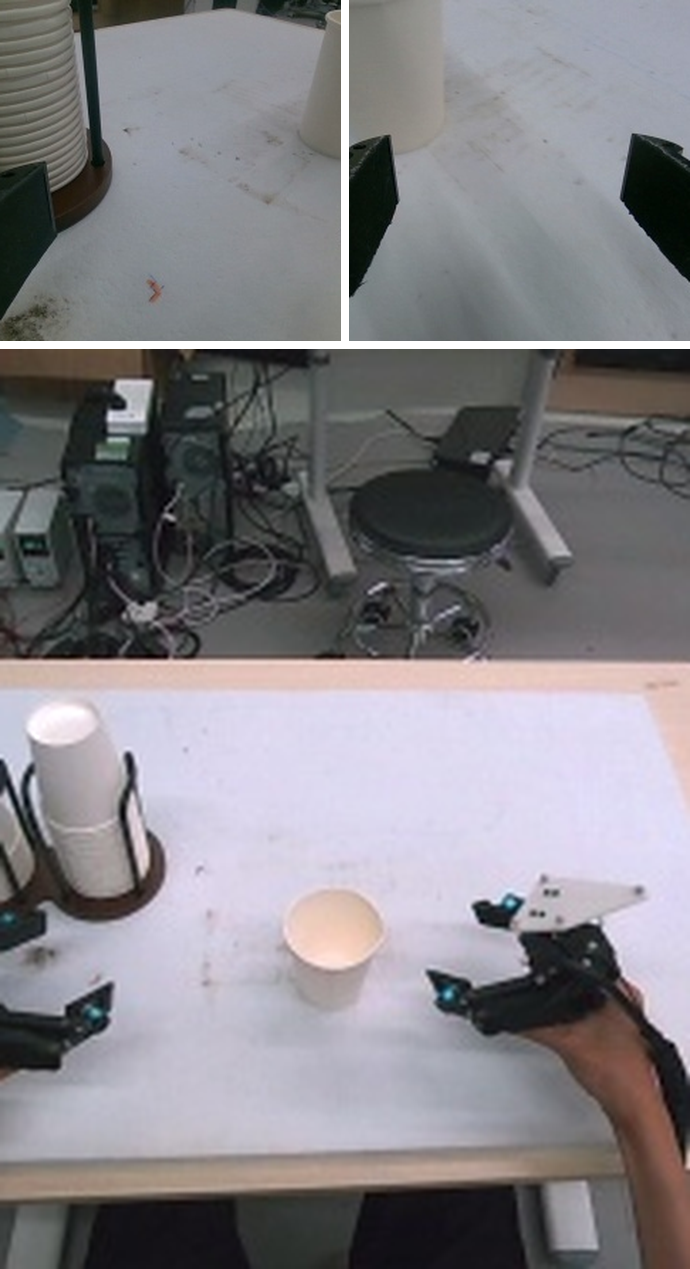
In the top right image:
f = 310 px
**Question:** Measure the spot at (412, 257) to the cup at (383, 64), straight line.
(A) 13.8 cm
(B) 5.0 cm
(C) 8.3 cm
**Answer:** C

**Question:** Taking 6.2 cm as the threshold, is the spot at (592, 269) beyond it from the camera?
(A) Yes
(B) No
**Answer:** A

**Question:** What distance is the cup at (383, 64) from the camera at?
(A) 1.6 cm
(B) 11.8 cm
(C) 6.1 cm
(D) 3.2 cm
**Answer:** B

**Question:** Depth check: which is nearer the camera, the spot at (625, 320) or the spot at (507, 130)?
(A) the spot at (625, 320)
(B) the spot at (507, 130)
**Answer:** A

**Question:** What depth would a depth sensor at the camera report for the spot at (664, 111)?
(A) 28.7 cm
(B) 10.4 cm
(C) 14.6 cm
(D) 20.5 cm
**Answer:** D

